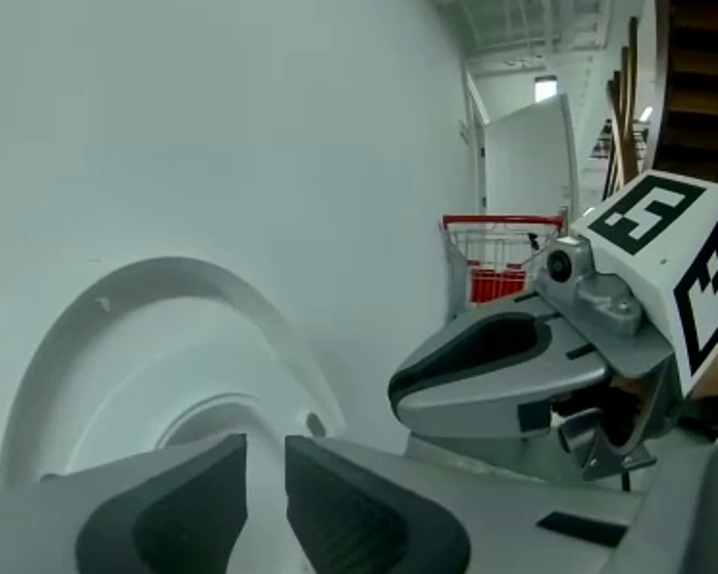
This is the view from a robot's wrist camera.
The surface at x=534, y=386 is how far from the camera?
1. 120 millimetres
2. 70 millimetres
1.

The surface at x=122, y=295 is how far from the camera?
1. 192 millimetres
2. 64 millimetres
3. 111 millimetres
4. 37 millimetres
1.

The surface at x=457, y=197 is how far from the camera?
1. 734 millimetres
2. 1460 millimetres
2.

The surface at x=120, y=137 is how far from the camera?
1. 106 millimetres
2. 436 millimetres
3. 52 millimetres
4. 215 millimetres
4.

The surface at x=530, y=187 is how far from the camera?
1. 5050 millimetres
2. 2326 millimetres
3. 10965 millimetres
2.

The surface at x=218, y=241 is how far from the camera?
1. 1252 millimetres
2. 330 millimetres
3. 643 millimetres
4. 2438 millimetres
2.

